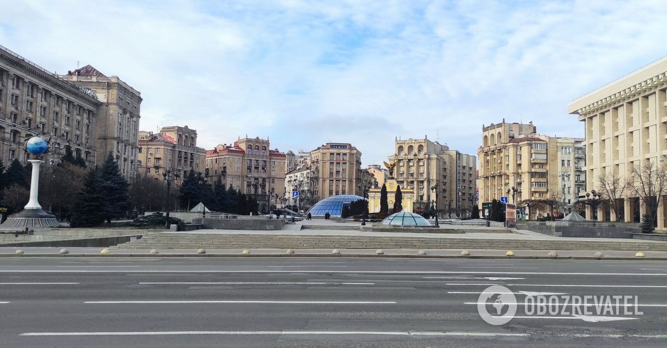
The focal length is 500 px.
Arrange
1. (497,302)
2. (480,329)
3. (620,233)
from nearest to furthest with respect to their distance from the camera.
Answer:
(480,329) → (497,302) → (620,233)

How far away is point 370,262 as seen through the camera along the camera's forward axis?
19391 mm

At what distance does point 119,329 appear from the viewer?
25.8 ft

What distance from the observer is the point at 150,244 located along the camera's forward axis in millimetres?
26141

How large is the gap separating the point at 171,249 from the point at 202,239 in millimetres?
1911

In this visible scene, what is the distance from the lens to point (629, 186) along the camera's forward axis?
50188 mm

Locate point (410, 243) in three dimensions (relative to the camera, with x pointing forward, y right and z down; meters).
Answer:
(27.34, 4.19, 3.78)

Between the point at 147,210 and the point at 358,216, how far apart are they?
130 ft

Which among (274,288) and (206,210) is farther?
(206,210)

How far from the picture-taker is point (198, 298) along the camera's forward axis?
1070cm

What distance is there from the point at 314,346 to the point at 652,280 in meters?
12.3

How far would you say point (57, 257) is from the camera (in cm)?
2127

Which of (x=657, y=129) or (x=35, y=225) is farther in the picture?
(x=657, y=129)

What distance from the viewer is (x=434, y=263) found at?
19.4m

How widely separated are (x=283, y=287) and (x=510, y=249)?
59.2ft

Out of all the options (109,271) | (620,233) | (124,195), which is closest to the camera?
(109,271)

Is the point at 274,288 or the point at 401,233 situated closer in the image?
the point at 274,288

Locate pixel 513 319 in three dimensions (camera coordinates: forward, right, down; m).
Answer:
(9.03, 3.24, 2.61)

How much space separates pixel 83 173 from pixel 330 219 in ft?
94.3

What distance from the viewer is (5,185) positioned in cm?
5025

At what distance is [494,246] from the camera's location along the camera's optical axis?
27.5 m

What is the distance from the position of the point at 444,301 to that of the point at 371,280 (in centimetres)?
342

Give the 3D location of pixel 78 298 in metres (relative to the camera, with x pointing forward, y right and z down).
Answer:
(10.59, -5.37, 2.63)
